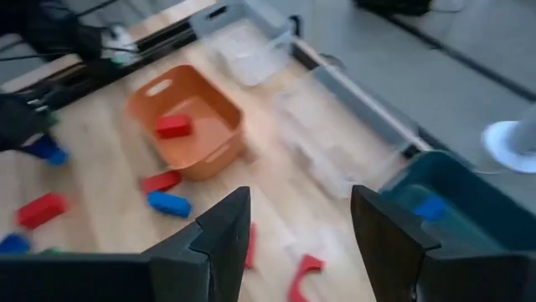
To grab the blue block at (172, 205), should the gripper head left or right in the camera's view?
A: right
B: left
B
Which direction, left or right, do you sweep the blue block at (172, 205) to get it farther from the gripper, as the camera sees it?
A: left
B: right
A
